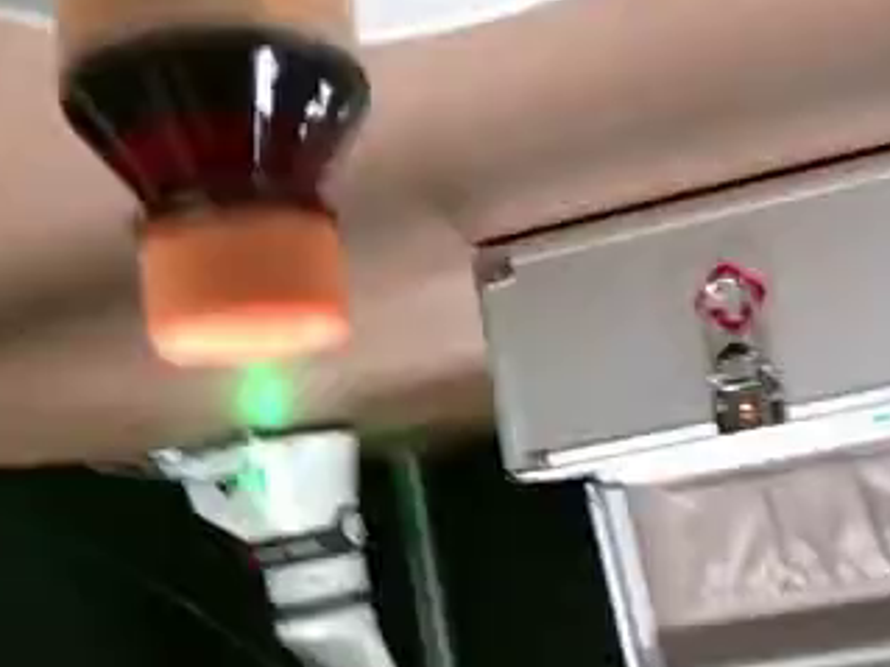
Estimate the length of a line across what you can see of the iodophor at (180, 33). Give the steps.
True size ≈ 4.2 cm
Edge pixels: (59, 46), (353, 15)
Size in pixels = sqrt((353 - 59)^2 + (46 - 15)^2) = 296 px
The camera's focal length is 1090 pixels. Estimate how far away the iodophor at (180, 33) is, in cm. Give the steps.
Distance = focal length * true size / size in pixels = 1090 * 4.2 / 296 = 15.5 cm
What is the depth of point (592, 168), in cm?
46.0
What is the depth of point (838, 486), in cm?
69.1
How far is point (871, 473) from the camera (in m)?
0.686
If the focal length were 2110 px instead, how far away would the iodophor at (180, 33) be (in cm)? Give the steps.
Distance = focal length * true size / size in pixels = 2110 * 4.2 / 296 = 29.9 cm
